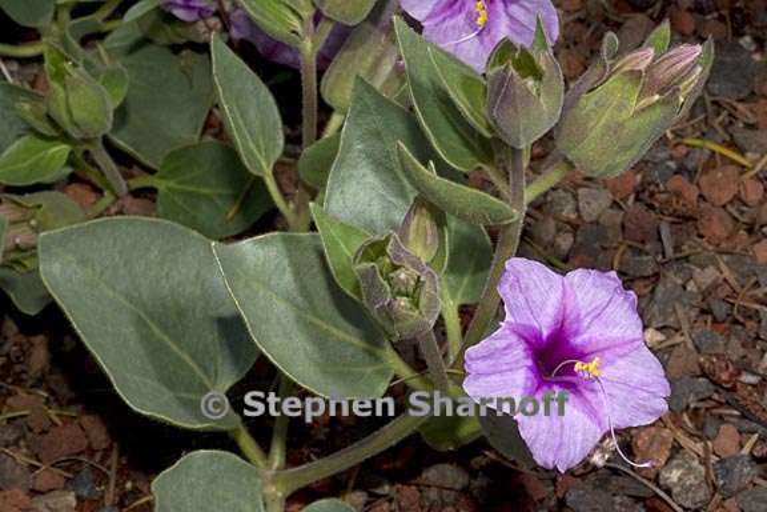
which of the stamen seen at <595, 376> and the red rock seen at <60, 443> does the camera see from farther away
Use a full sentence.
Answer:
Of the two, the stamen seen at <595, 376> and the red rock seen at <60, 443>, the farther is the red rock.
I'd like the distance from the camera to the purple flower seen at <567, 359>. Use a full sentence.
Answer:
Seen from the camera, the purple flower seen at <567, 359> lies at a depth of 16.5 inches.
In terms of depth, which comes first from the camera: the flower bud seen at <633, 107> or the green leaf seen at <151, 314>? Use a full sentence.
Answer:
Of the flower bud seen at <633, 107> and the green leaf seen at <151, 314>, the one in front from the camera's view is the flower bud.
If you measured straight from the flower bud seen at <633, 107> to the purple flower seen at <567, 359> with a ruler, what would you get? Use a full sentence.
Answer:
distance from the flower bud seen at <633, 107> to the purple flower seen at <567, 359> is roughly 2.2 inches
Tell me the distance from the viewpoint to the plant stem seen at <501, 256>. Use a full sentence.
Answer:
Relative to the camera, the plant stem seen at <501, 256> sits at a depth of 16.9 inches.
